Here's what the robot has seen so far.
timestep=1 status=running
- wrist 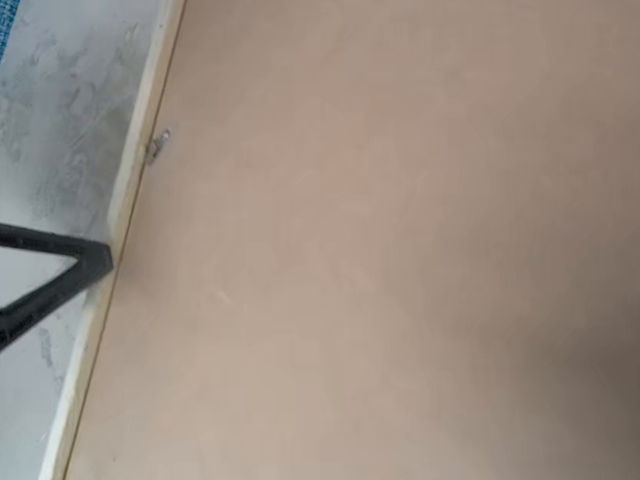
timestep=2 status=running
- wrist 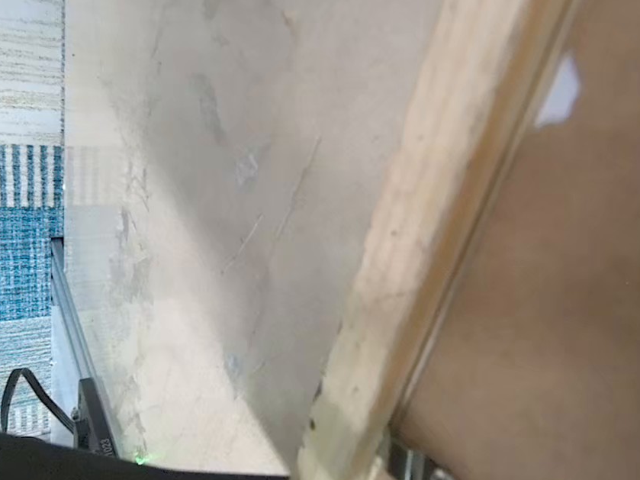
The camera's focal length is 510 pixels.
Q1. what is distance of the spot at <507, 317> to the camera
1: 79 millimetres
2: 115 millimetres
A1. 1

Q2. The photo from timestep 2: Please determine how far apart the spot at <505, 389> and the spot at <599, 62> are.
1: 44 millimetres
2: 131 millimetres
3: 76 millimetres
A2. 1

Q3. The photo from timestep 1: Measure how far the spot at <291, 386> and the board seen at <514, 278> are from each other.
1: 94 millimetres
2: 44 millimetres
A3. 1

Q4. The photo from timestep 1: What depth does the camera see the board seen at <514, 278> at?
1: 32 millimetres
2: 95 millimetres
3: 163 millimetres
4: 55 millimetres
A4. 3

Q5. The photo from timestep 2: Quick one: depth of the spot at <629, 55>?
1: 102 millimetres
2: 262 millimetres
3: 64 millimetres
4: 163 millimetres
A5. 3

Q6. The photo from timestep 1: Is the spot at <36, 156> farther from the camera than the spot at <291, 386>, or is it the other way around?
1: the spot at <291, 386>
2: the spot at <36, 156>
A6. 2

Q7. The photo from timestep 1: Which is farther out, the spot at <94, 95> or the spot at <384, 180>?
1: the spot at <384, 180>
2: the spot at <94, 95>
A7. 2

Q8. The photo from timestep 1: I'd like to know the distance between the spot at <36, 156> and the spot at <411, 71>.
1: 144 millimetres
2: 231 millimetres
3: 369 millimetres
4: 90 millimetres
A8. 3

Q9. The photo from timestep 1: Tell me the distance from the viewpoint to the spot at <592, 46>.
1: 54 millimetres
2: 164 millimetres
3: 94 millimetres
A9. 2

